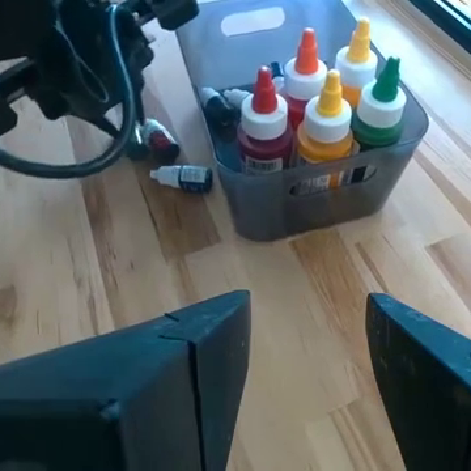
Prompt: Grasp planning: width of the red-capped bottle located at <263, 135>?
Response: Around 2.6 cm

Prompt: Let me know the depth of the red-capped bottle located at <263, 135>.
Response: Around 23.7 cm

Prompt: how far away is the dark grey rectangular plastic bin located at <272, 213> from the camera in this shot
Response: Around 28.0 cm

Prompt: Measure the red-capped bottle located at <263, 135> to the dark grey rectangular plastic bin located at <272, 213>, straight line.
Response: Around 6.0 cm

